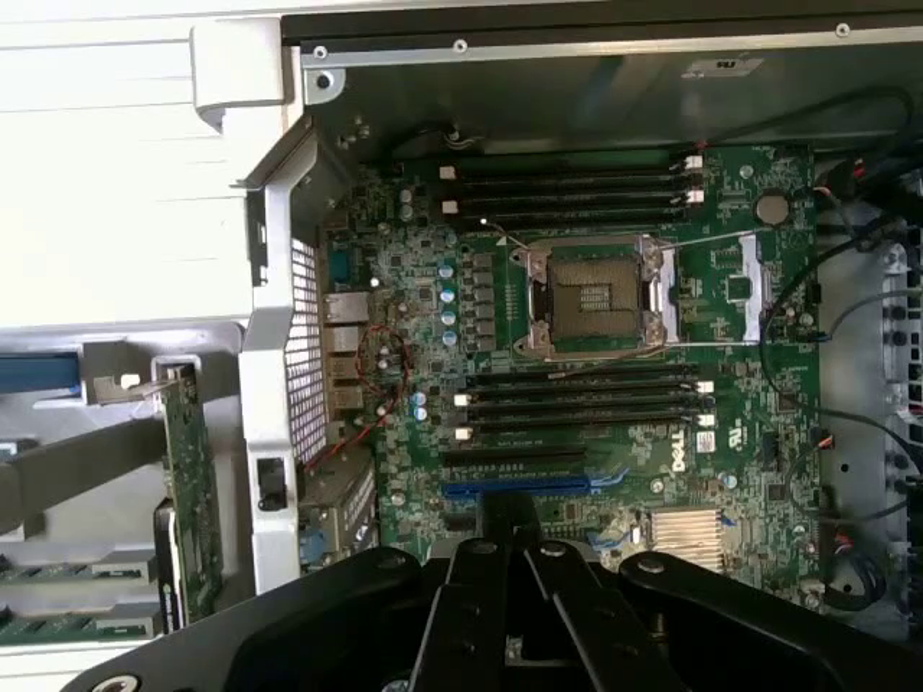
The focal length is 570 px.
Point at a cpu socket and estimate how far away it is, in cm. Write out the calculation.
Pixel: (597, 291)
Opposite edges: (526, 301), (667, 294)
Span in the image = sqrt((667 - 526)^2 + (301 - 294)^2) = 141 px
Physical span ≈ 8.8 cm
Depth = focal length * physical span / span in the image = 570 * 8.8 / 141 = 35.6 cm
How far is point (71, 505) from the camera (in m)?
0.371
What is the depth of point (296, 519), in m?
0.210
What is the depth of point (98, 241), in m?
0.371
